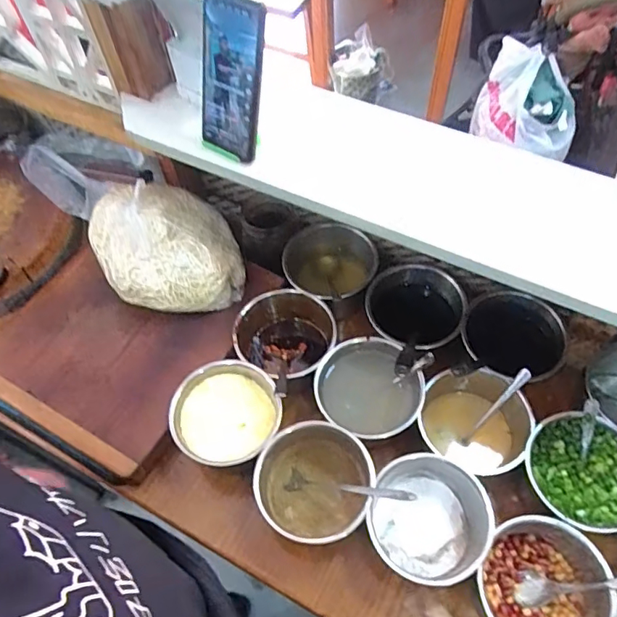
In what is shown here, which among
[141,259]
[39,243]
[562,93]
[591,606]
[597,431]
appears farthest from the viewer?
[562,93]

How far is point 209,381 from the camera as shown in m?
0.659

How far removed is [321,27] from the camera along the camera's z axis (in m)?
2.350

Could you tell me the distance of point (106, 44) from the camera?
67.0 centimetres

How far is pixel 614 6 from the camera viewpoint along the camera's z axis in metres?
1.179

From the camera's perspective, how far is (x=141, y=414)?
0.643 m

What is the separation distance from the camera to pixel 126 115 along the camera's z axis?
2.231ft

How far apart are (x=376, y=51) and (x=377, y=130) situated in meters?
1.544

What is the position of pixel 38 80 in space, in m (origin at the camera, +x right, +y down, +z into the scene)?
(-0.417, -0.350, 0.823)

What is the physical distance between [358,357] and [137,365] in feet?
0.979

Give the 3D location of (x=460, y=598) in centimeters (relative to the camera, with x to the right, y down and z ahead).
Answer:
(17.2, 32.9, 55.9)

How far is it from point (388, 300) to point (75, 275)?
461 millimetres

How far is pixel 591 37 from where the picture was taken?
1.190m

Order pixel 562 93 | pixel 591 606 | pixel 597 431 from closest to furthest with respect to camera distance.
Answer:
pixel 591 606 → pixel 597 431 → pixel 562 93

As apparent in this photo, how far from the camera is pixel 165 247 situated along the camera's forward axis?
2.284 feet

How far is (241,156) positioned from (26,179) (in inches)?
16.21

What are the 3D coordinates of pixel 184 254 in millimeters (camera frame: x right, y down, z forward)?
(-166, -71, 697)

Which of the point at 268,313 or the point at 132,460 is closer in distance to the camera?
the point at 132,460

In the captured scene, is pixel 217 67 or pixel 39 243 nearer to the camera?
pixel 217 67

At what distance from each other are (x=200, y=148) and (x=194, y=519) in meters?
0.453

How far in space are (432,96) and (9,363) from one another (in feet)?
6.561

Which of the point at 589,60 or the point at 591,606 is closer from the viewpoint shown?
the point at 591,606

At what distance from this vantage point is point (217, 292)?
71.9 centimetres
